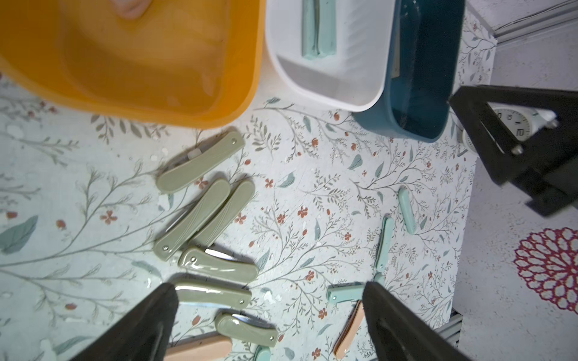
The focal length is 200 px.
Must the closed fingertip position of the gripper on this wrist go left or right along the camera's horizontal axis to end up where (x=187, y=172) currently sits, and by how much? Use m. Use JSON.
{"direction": "left", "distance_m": 0.090}

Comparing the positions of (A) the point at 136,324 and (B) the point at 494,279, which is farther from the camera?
(B) the point at 494,279

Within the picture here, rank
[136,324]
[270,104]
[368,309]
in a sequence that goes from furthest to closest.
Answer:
1. [270,104]
2. [368,309]
3. [136,324]

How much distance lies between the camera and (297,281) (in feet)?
0.964

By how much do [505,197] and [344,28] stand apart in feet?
2.016

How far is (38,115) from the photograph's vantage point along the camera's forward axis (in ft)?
0.531

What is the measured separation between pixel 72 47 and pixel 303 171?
0.250 meters

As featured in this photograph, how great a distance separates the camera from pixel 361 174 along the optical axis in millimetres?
327

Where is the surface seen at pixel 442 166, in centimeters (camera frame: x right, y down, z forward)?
(36.3, -2.5, 43.8)

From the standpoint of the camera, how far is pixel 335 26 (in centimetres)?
26.8

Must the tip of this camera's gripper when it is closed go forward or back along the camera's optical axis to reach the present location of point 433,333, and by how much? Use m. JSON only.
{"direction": "back", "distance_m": 0.033}

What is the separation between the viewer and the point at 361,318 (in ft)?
1.164

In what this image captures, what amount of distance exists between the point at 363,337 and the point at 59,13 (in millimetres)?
565

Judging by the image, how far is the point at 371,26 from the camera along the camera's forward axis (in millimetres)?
266

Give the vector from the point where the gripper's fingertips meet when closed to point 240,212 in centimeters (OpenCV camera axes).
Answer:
(-4.2, -1.3, 15.1)

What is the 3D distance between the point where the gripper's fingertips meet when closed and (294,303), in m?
0.235

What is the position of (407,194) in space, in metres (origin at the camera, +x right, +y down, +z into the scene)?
(0.249, 0.027, 0.379)

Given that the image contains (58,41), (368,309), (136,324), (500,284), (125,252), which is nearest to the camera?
(136,324)

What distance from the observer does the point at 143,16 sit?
0.181 metres

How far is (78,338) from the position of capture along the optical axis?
18.9 centimetres

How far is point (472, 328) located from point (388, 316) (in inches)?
32.52

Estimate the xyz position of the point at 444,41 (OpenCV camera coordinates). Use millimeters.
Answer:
(277, -212, 331)

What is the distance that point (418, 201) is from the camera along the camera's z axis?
0.409 meters

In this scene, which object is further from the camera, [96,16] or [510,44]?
[510,44]

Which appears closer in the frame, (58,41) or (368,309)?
(368,309)

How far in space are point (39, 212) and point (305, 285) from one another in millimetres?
302

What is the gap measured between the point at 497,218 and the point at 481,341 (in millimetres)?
335
